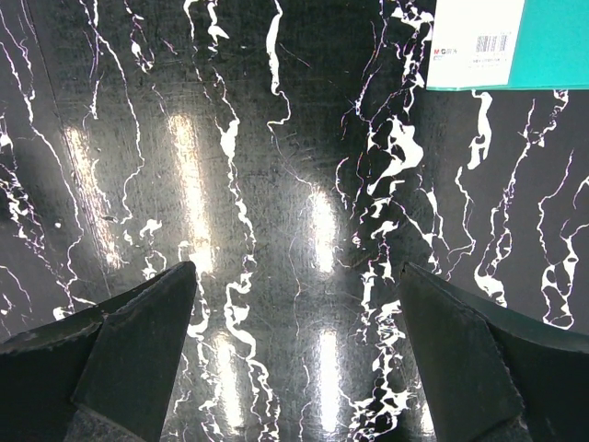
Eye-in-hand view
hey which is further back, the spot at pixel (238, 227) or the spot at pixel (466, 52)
The spot at pixel (238, 227).
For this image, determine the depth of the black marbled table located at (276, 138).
26.0 centimetres.
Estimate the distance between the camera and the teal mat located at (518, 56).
22.5 centimetres.
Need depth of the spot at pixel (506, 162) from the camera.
25.7 centimetres.
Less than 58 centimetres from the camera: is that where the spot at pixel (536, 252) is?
Yes.
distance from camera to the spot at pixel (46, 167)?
28.0 centimetres.
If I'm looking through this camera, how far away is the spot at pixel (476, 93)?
24.0 centimetres.
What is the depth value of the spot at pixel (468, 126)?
24.8 centimetres.
